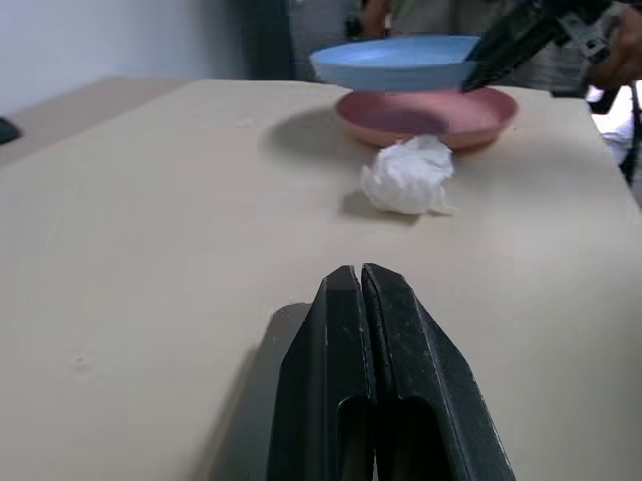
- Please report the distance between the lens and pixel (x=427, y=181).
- 26.6 cm
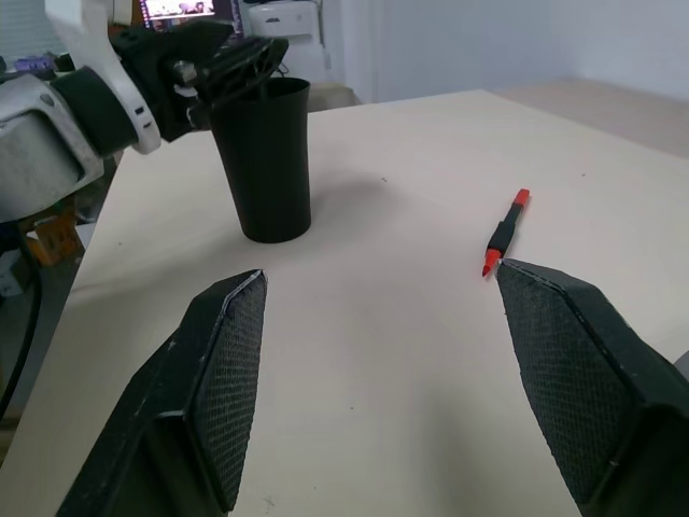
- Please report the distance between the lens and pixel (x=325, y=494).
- 16.9 cm
